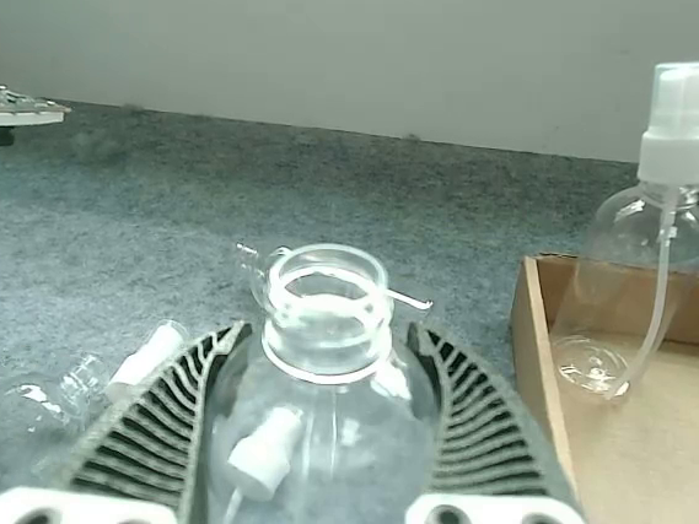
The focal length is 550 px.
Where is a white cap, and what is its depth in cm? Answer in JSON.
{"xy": [670, 140], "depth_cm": 19.5}
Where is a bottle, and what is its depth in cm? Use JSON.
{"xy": [643, 236], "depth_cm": 21.0}
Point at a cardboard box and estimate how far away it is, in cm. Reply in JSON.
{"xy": [629, 453], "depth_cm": 23.2}
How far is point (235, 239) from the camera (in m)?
0.347
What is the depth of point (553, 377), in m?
0.214
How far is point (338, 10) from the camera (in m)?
0.418
